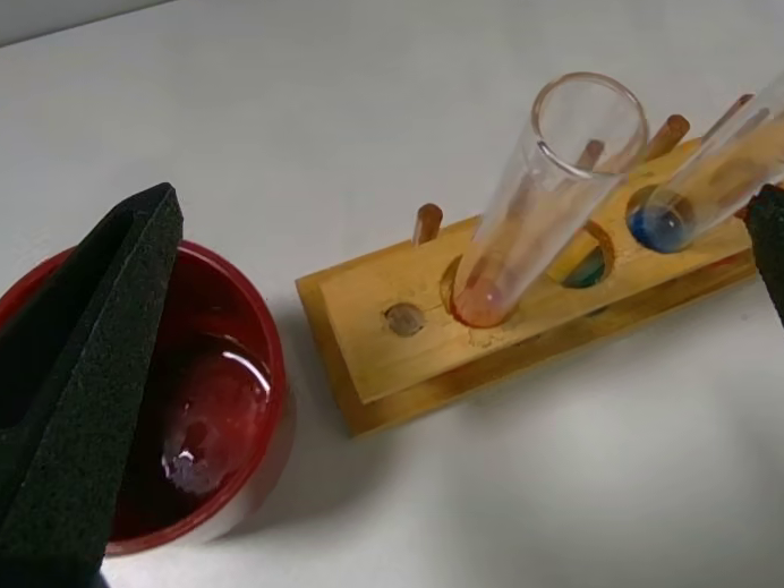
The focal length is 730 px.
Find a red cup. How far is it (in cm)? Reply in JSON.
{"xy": [216, 289], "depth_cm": 21.8}
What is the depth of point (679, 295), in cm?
29.5
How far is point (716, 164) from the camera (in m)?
0.179
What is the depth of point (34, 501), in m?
0.072
